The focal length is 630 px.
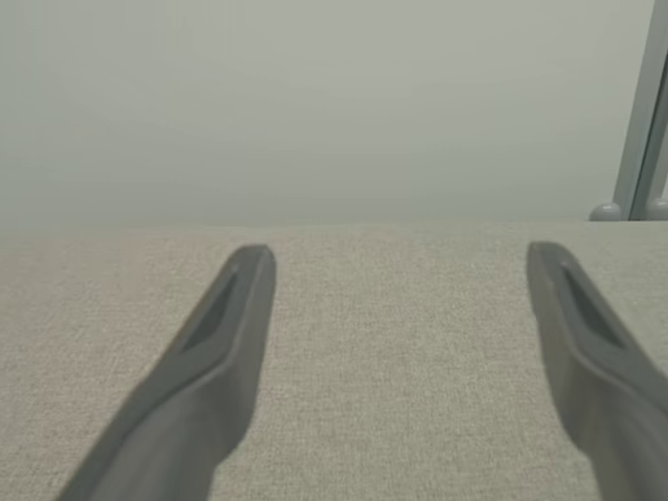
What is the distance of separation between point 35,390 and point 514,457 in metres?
0.236

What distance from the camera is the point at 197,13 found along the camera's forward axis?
0.662 m

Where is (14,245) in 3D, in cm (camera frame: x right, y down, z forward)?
(-22.7, -0.5, 48.2)

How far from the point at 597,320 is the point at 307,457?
8.60 inches

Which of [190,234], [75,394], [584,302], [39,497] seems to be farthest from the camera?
[190,234]

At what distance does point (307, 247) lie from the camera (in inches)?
17.61

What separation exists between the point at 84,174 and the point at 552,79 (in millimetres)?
542

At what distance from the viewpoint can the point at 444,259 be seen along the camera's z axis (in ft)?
1.397

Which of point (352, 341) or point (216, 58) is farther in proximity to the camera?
point (216, 58)

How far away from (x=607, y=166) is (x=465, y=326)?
19.21 inches

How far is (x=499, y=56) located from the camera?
67.8cm

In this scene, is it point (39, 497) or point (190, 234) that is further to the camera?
point (190, 234)

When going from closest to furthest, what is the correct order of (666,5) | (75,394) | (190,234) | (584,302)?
(584,302)
(75,394)
(190,234)
(666,5)

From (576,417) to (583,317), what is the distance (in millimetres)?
15

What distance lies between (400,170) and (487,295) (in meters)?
0.385

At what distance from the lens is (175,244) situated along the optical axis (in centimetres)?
46.4

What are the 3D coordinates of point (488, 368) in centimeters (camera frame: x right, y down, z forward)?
(8.0, 6.1, 32.5)

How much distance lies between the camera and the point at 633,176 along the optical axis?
2.473ft

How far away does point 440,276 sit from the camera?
404mm

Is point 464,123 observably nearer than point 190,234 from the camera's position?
No

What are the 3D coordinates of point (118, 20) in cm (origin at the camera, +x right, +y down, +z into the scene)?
(-21.9, -23.8, 66.6)

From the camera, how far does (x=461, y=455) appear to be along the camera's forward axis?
28.0 centimetres

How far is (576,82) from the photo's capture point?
691 millimetres
